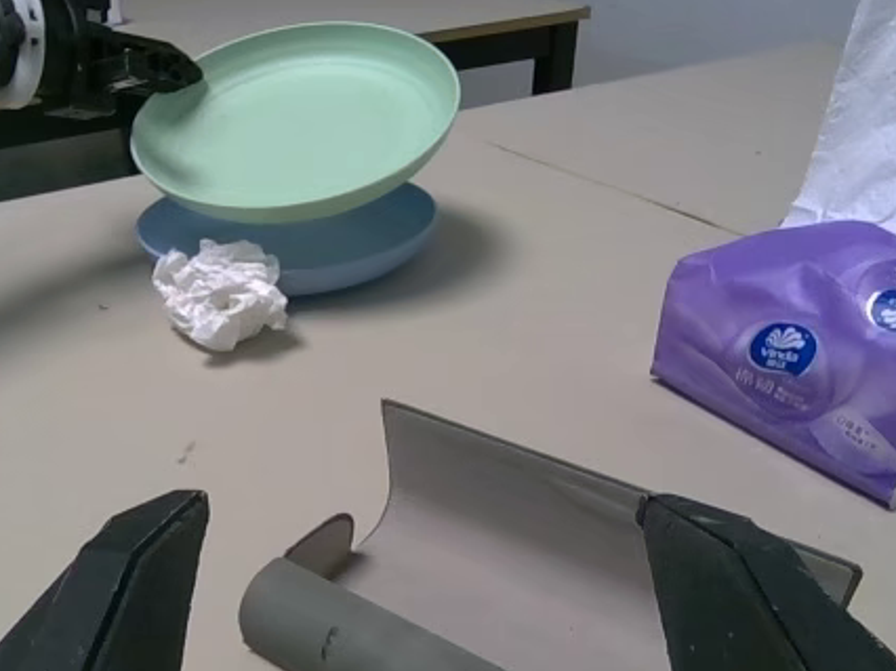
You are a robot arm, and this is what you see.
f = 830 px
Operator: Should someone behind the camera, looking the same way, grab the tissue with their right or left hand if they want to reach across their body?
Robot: right
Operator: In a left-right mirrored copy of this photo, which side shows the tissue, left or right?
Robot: right
